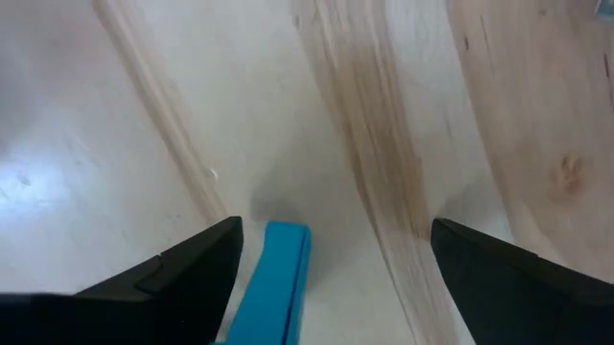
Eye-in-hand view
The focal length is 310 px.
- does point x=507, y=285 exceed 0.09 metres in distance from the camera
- no
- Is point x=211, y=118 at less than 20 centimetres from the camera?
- yes
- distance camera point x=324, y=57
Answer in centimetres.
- Somewhere near 11.6 centimetres.
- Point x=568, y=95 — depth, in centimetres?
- Close to 11.5 centimetres.
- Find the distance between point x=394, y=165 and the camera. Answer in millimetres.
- The camera is 124 millimetres from point x=394, y=165.
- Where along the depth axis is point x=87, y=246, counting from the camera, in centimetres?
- 13.7 centimetres or so.
